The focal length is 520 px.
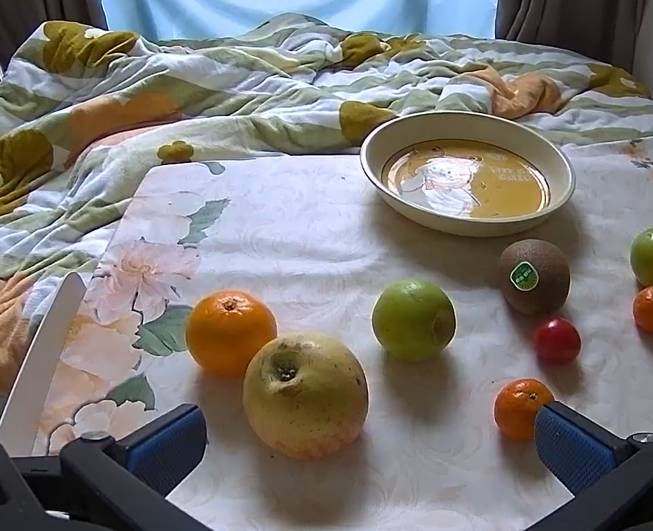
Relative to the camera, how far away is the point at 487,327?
342 millimetres

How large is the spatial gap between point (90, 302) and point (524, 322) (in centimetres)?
32.7

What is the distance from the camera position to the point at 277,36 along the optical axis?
1.271 m

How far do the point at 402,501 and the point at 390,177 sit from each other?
0.983 ft

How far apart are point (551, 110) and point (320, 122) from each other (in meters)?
0.506

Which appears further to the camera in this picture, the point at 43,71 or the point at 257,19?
the point at 257,19

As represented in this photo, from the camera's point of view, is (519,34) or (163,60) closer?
(163,60)

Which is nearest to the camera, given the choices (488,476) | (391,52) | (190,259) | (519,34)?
(488,476)

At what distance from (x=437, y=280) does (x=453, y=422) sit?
12.1cm

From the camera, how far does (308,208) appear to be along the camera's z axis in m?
0.454

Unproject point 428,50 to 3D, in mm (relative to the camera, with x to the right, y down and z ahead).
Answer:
(240, -530, 1166)

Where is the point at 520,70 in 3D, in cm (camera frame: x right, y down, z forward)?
(47.5, -49.7, 116.2)

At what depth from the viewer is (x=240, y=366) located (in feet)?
0.997

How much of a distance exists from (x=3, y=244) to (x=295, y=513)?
758 millimetres

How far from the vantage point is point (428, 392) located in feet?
1.007

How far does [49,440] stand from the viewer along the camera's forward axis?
28.9 centimetres

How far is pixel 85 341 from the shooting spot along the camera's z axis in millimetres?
350

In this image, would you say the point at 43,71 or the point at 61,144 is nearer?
the point at 61,144

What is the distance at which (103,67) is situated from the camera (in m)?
1.010

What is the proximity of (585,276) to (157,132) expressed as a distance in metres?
0.760

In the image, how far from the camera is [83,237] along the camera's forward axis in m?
0.761

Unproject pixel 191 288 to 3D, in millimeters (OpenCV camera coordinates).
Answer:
(-104, 17, 388)

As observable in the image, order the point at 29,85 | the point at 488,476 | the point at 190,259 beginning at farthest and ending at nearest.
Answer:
1. the point at 29,85
2. the point at 190,259
3. the point at 488,476
